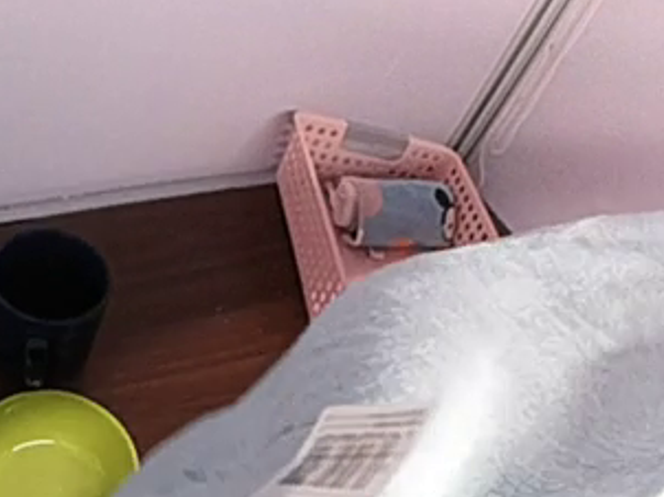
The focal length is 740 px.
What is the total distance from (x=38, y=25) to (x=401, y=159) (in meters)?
0.44

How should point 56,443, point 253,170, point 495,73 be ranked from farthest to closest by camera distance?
point 495,73 → point 253,170 → point 56,443

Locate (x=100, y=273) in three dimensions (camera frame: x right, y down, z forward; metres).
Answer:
(-0.168, 0.017, 0.518)

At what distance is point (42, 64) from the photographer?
1.853 ft

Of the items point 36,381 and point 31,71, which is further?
point 31,71

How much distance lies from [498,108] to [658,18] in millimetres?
263

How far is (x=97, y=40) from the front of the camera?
1.913 feet

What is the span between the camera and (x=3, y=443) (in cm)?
44.7

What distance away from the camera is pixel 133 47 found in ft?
2.00

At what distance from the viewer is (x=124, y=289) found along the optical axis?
2.037ft

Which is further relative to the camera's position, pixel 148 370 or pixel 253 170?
pixel 253 170

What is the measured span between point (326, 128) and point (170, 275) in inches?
9.83

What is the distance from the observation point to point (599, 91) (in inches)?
35.47

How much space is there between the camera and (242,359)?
2.041 ft

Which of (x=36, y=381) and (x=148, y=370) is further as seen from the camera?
(x=148, y=370)

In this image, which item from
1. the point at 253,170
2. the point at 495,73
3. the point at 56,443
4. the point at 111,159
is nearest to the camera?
the point at 56,443

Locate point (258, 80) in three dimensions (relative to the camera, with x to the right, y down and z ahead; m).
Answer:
(-0.070, -0.169, 0.730)

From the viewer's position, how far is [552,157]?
0.97m

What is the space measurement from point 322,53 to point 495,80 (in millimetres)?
326

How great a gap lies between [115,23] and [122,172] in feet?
0.58

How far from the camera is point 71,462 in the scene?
470mm

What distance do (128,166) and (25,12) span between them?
8.62 inches

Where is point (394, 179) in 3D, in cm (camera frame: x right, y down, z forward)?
(7.2, -8.0, 85.0)
